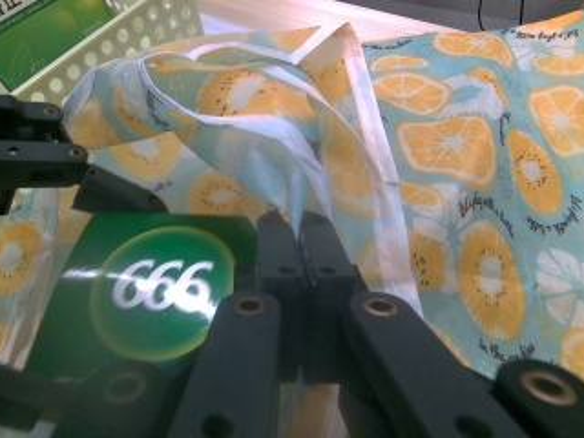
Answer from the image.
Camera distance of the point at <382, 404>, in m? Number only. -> 0.057
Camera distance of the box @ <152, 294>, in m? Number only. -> 0.136
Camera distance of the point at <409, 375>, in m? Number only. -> 0.055
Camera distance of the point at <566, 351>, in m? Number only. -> 0.191
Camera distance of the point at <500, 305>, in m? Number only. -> 0.196
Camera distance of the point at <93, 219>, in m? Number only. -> 0.161
